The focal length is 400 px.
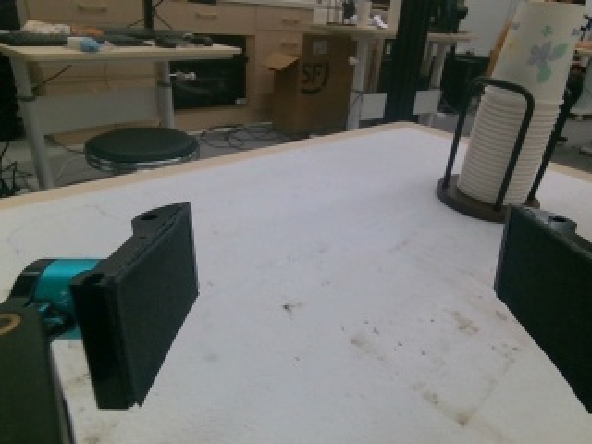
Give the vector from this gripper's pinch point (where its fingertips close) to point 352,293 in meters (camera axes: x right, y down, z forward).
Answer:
(0.026, 0.043, 0.169)

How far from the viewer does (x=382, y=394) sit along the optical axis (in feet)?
0.680

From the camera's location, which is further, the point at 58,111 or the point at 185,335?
the point at 58,111

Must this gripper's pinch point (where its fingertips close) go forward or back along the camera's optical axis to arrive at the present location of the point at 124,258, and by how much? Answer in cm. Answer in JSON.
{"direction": "back", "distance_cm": 3.9}

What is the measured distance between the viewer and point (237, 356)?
0.740 feet

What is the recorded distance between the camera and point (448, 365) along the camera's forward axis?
0.746ft

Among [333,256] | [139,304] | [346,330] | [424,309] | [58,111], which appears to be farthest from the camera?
[58,111]

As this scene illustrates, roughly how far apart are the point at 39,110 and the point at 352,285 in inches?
69.47

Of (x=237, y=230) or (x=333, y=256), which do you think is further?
(x=237, y=230)

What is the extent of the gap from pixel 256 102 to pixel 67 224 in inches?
109.35

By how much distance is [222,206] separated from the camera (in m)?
0.391

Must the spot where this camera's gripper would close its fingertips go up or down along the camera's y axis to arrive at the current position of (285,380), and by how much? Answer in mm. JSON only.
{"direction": "down", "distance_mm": 76}

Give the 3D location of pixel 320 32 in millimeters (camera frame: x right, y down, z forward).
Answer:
(160, -1208, 2548)

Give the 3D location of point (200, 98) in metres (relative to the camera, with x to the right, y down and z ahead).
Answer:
(-0.647, -0.838, 2.758)

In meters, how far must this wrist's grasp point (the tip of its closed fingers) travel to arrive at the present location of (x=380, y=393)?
0.130

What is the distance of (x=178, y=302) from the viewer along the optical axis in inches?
3.53

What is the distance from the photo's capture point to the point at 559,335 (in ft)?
0.261

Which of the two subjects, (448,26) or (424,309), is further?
(448,26)

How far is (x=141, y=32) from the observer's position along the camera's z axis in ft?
5.244

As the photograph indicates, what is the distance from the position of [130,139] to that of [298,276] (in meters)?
1.080

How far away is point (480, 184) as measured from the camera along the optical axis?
1.332 ft

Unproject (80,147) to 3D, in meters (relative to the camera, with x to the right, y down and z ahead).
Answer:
(-1.234, -0.430, 2.340)

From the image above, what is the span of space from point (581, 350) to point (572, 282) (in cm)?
1.3

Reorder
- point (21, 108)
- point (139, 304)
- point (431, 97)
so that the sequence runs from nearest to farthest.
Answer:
point (139, 304) < point (21, 108) < point (431, 97)

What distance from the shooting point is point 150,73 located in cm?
218.5

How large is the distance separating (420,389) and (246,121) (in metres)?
2.941

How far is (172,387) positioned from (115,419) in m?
0.028
